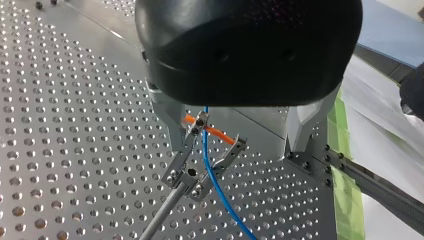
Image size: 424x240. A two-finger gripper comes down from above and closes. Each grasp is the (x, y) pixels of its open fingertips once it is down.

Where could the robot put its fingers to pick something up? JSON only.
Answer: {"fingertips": [[189, 173], [215, 152]]}

